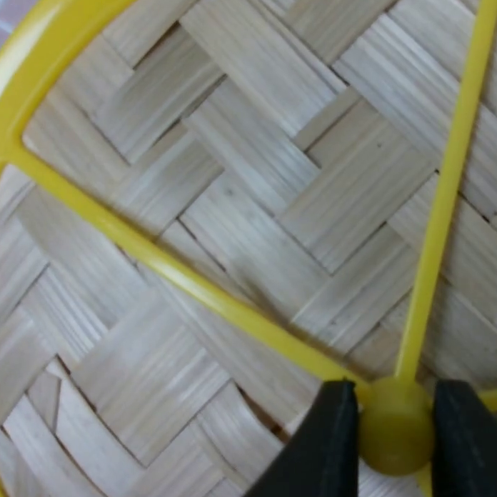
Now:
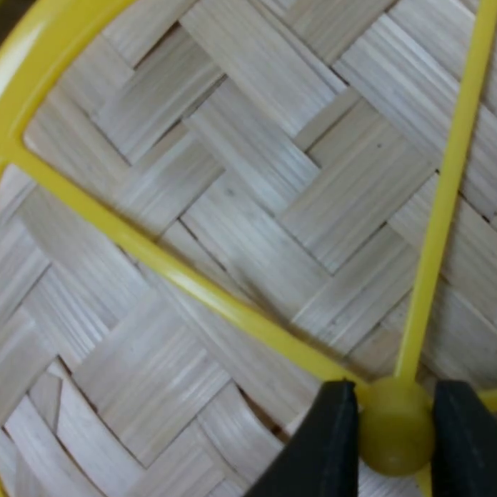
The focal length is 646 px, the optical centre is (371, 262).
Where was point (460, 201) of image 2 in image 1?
moved
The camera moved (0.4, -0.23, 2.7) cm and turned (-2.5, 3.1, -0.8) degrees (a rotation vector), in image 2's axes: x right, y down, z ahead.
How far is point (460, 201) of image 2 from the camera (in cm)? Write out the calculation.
Match in image 1: it moved, so can't triangulate
Depth by eye ≈ 13.2 cm
